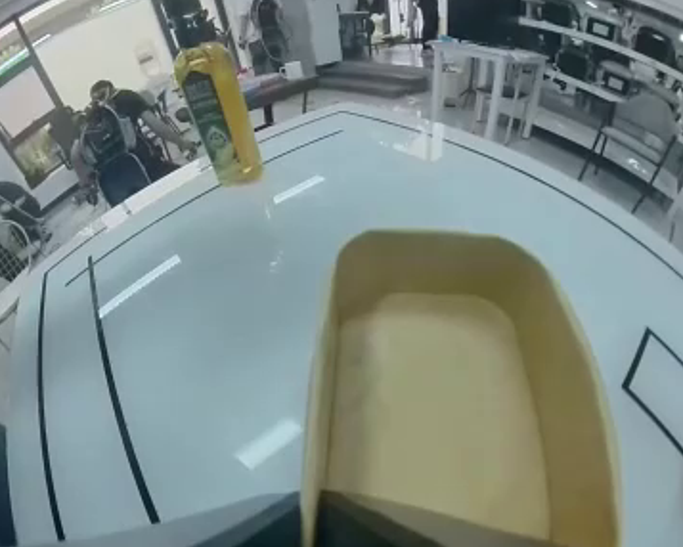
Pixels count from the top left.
Looking through the camera, the point at (x=268, y=467) is about 12 centimetres away.
The picture puts the point at (x=58, y=326) at a depth of 20 centimetres.
Between the point at (x=240, y=458) and the point at (x=266, y=142), the more distant from the lens is the point at (x=266, y=142).
Of the point at (x=176, y=362) and the point at (x=377, y=123), the one farther from the camera is the point at (x=377, y=123).
From the viewpoint of this photo, the point at (x=159, y=285) is 22 centimetres away.
